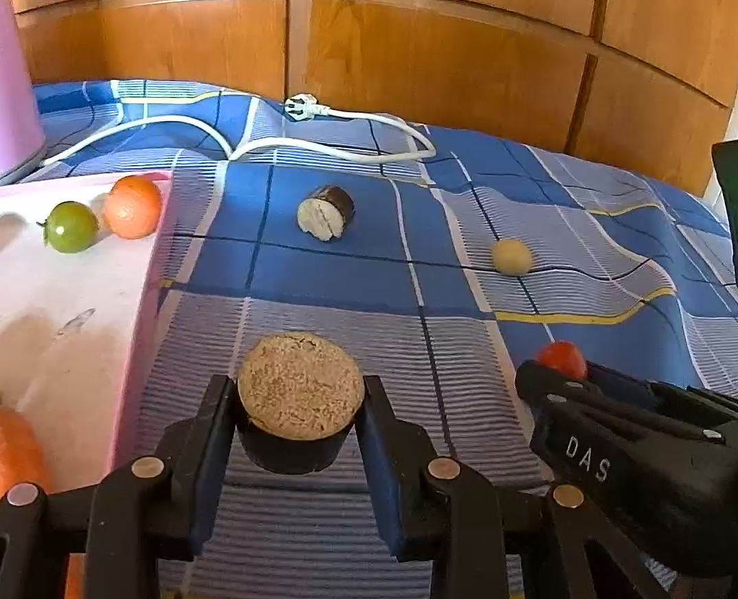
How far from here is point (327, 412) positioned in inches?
4.13

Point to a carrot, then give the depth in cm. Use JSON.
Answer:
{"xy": [5, 454], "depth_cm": 8.9}

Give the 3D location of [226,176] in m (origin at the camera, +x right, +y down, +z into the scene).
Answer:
(-0.103, -0.091, 0.288)

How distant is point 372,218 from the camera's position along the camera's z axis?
293 mm

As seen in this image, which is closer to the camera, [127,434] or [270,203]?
[127,434]

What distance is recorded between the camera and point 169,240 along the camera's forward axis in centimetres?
21.8

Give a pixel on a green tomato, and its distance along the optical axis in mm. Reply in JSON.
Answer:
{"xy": [71, 227], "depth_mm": 192}

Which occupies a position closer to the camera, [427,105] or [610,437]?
[610,437]

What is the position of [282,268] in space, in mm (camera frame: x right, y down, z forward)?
(-49, -18, 238)

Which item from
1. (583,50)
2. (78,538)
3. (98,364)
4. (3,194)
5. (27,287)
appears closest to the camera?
(78,538)

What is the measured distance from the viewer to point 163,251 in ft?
0.662

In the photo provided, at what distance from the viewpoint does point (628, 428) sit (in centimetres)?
10.3

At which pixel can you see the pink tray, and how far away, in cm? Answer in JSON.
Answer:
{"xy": [142, 320], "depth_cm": 15.1}

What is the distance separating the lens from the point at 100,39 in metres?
0.349

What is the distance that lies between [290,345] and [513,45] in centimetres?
49.4

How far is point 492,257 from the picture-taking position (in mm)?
273

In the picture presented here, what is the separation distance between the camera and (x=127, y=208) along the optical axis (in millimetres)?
205

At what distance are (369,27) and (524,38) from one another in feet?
0.645

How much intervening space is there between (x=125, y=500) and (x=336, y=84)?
47.8 centimetres

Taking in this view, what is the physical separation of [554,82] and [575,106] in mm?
50
